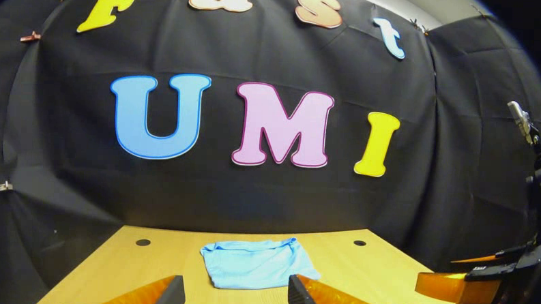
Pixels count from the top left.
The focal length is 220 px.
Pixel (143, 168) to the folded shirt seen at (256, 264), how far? 52 centimeters
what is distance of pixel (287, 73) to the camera 74 centimeters
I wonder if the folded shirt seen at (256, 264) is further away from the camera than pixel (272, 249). No
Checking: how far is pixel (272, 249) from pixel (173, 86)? 72 centimeters
